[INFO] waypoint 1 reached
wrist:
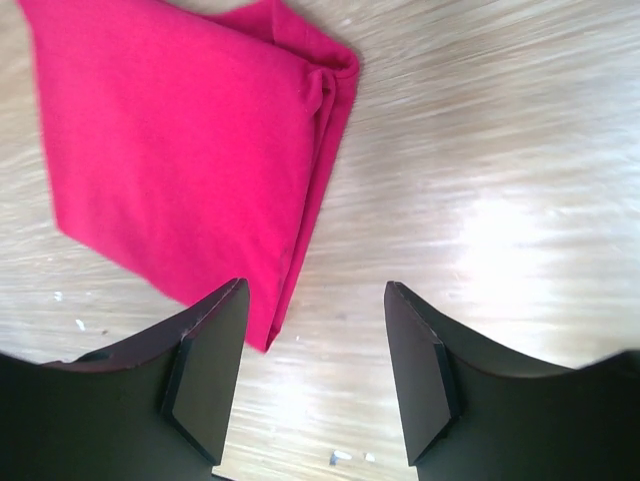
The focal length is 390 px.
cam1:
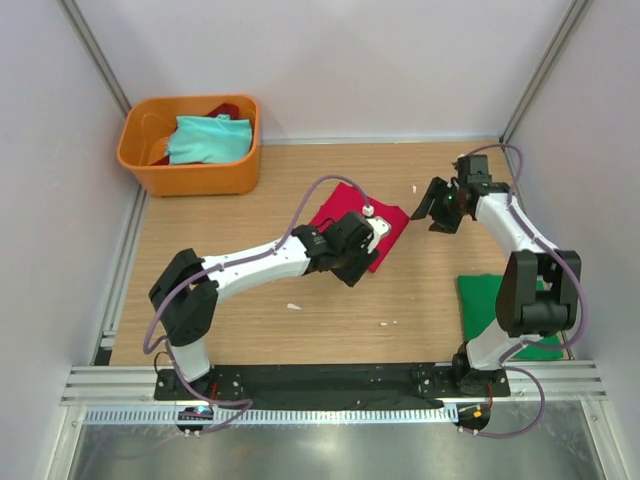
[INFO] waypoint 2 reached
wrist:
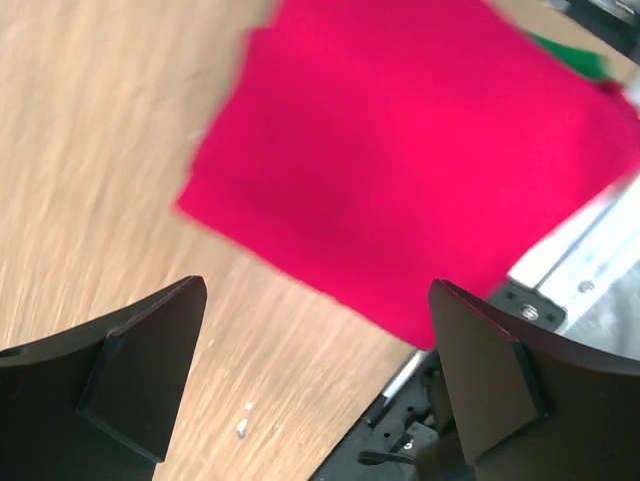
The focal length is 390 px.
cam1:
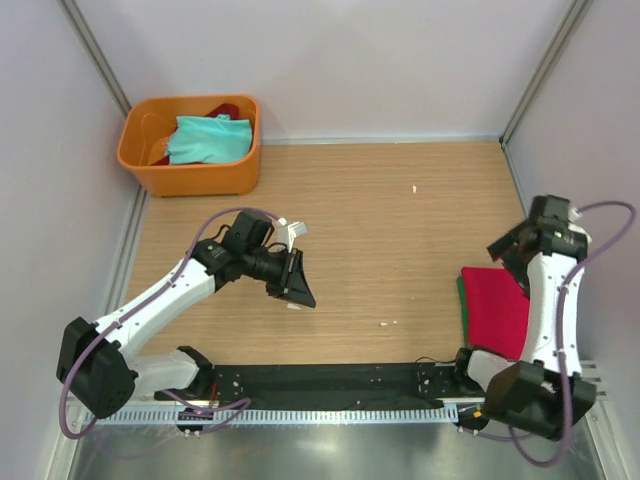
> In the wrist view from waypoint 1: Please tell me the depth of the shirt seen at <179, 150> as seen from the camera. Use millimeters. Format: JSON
{"answer_mm": 250}
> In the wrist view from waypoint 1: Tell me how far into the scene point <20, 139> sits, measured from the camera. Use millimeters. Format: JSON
{"answer_mm": 358}
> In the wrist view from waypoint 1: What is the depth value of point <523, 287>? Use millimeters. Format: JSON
{"answer_mm": 210}
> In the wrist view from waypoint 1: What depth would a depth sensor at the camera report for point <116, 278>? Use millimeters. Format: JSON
{"answer_mm": 388}
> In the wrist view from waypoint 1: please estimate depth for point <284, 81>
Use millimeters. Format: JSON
{"answer_mm": 194}
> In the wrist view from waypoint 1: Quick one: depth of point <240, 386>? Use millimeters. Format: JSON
{"answer_mm": 375}
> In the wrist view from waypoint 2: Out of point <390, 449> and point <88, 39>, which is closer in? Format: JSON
{"answer": "point <88, 39>"}
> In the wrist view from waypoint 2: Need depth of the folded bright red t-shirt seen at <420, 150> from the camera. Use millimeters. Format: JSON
{"answer_mm": 260}
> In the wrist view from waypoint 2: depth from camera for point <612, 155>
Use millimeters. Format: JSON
{"answer_mm": 246}
